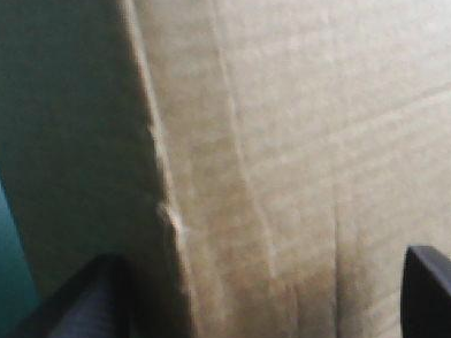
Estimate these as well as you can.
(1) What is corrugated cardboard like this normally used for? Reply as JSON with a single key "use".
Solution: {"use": "making boxes and packaging for shipping or storage"}
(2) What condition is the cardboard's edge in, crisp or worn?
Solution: worn and a bit ragged
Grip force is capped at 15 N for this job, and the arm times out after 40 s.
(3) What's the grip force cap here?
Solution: 15 N
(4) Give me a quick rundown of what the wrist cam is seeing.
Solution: It's a blurry close-up of brown corrugated cardboard, with a worn edge running down the frame and a dark area to its left. A strip of teal shows at the far left. Dark shapes, probably the gripper's fingertips, poke in at the bottom left and right corners.
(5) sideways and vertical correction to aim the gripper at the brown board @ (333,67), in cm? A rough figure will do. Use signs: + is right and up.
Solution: +1, +4
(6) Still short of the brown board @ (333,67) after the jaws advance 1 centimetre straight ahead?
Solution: Yes.
